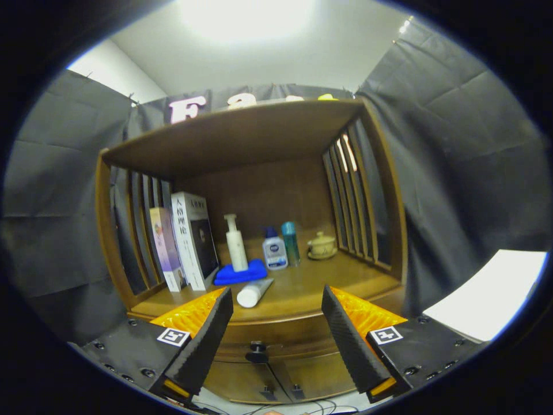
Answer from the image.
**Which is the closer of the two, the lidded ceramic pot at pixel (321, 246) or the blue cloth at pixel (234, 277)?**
blue cloth

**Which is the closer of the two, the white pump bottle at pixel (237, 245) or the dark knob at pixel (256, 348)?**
dark knob

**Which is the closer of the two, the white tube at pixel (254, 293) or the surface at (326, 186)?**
white tube at pixel (254, 293)

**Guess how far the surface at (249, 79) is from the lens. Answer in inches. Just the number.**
69.3

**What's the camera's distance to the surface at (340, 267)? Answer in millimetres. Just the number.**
421

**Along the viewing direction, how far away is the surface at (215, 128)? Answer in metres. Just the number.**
0.319

